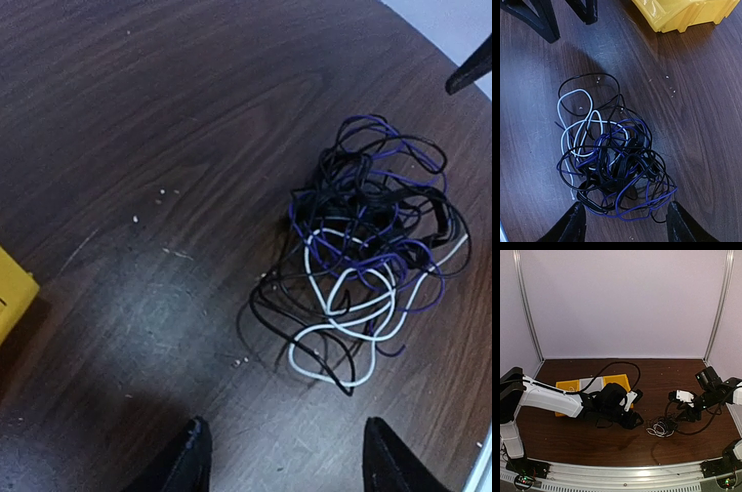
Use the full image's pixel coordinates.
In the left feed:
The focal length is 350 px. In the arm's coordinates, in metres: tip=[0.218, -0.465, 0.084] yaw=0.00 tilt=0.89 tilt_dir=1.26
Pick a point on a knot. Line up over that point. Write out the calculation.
Knot: at (367, 251)
Spot straight below the gripper: (234, 419)
Gap right in the picture ≈ 0.064 m
Gap up in the picture ≈ 0.089 m
Picture right, in the arm's axes = (cos(yaw), sin(yaw)) = (cos(0.00), sin(0.00)) = (1.000, 0.000)
Picture up, in the arm's axes = (-sin(yaw), cos(yaw)) = (0.000, 1.000)
Move = gap right · picture right + gap up · picture up = 0.064 · (1.000, 0.000) + 0.089 · (0.000, 1.000) = (0.064, 0.089) m
Target = tip + move = (0.218, -0.465) + (0.064, 0.089) = (0.282, -0.376) m
Distance to move = √(0.064² + 0.089²) = 0.110 m
Lined up to begin with (within 0.02 m)? 0.110 ≥ 0.02, so no
